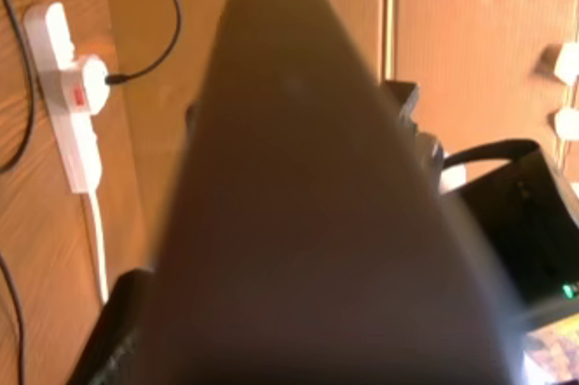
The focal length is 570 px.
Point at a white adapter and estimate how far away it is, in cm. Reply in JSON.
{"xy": [72, 77], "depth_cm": 55.5}
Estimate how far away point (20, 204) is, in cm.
49.6
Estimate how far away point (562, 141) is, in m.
0.968
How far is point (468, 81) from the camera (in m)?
0.926
